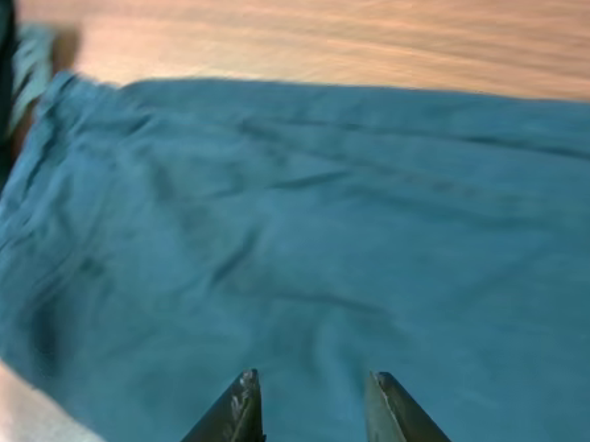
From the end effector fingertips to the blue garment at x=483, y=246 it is 170 mm.
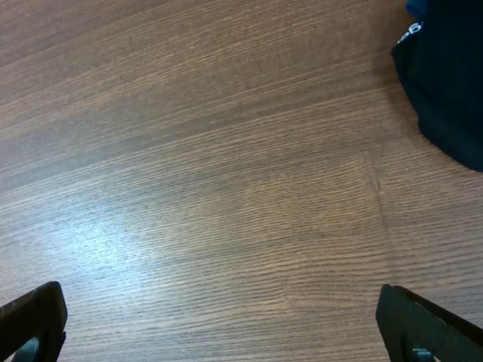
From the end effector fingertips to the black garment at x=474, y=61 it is 215 mm.
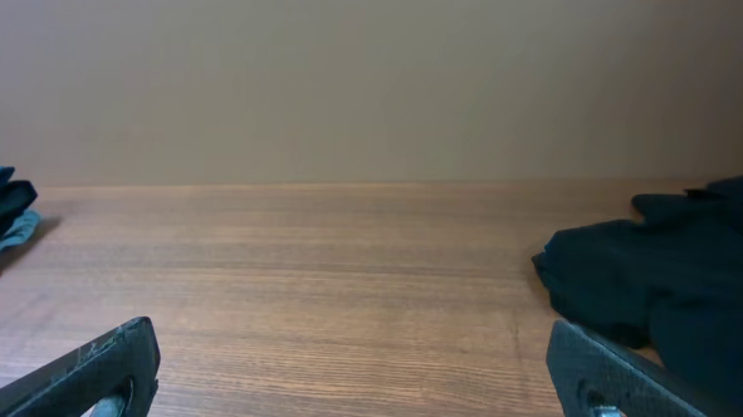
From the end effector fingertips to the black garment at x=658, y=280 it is 362 mm.
